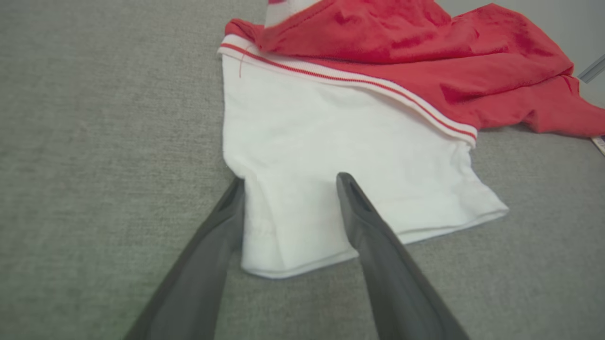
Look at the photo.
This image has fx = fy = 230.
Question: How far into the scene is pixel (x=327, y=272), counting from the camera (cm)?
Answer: Close to 9.1 cm.

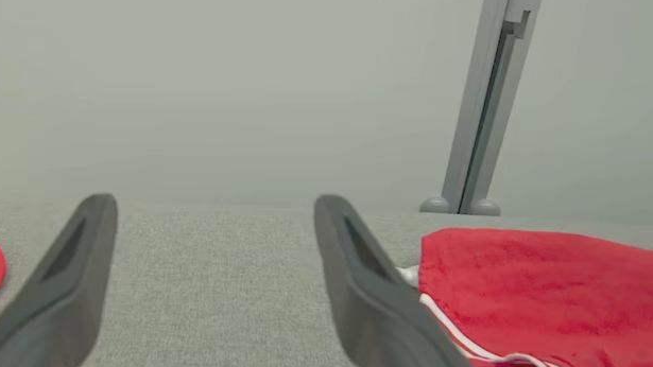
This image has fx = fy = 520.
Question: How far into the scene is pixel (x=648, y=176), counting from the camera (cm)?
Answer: Close to 79.1 cm.

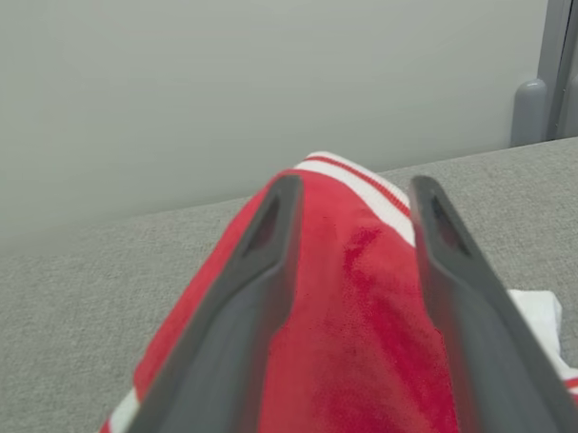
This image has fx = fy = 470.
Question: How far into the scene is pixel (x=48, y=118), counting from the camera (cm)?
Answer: Close to 57.2 cm.

